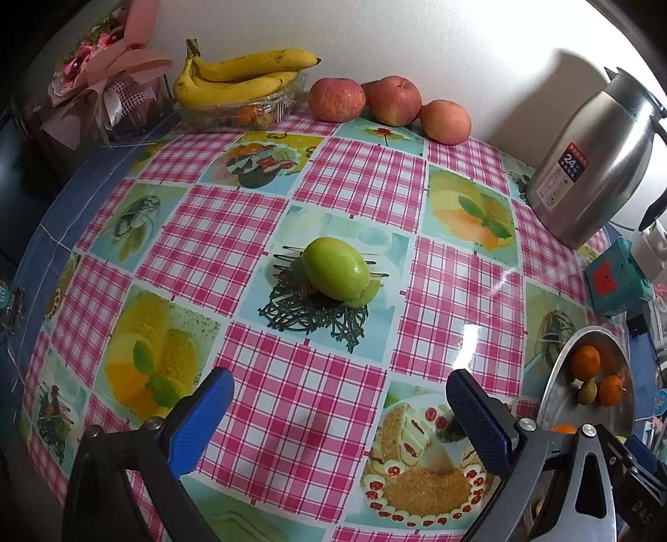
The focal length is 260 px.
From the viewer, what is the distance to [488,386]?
0.562 ft

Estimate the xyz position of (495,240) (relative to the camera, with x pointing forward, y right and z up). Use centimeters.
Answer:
(22.8, 16.4, 5.6)

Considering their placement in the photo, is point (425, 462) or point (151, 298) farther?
point (151, 298)

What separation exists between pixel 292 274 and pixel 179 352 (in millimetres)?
113

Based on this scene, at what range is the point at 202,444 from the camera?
0.240 ft

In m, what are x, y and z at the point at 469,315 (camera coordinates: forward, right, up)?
(0.195, 0.110, -0.018)

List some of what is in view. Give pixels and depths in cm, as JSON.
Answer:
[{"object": "pink-checked tablecloth", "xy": [363, 184], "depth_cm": 24.4}, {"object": "green fruit", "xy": [336, 268], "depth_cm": 17.0}]

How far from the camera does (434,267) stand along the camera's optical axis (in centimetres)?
21.1

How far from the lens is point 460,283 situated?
20.6 cm

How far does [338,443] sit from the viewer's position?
0.504 ft

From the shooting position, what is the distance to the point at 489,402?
7.7cm

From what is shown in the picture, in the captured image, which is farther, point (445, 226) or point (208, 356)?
point (445, 226)

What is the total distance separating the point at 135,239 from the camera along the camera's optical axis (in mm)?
212

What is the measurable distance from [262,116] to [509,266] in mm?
346

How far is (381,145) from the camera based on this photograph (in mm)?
279

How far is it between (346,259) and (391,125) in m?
0.26

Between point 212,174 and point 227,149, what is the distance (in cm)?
5.0

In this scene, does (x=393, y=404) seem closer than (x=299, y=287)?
Yes
